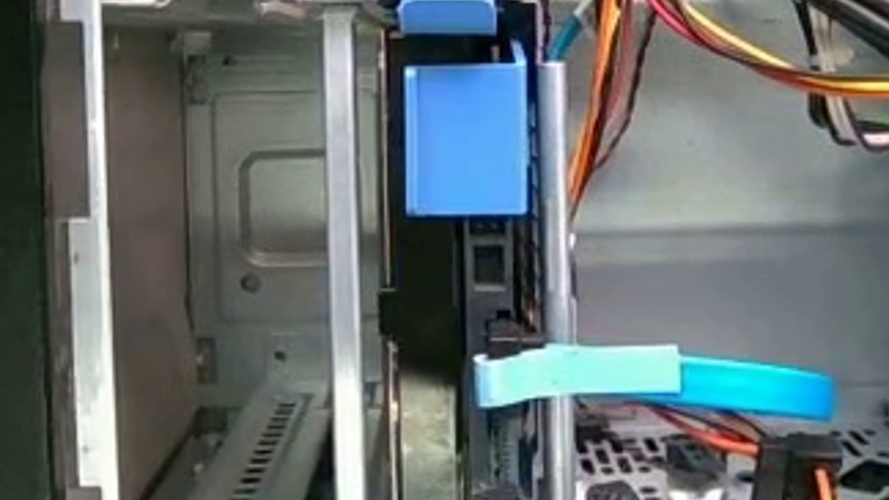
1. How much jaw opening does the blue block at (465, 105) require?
0.021 m.
